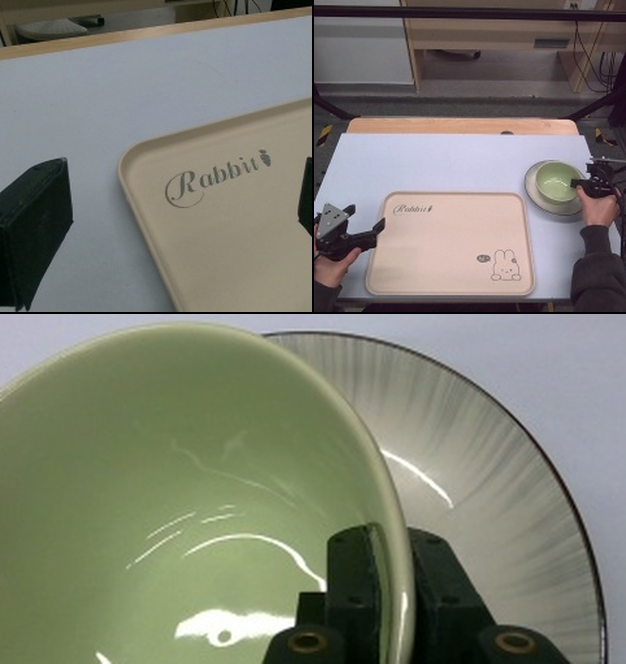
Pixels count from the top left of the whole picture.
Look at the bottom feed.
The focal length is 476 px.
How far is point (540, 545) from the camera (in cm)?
12.0
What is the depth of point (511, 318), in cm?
17.1
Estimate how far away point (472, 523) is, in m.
0.137
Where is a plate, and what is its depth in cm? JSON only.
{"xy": [491, 482], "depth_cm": 13.1}
